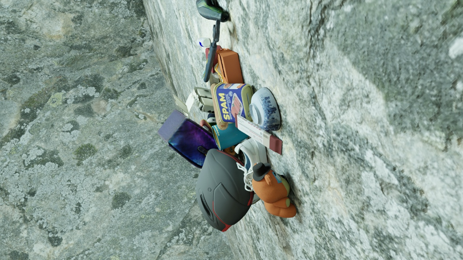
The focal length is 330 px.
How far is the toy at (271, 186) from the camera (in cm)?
87.6
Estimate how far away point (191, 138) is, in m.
1.141
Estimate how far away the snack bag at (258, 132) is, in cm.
87.1
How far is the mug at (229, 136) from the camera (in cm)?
109.8
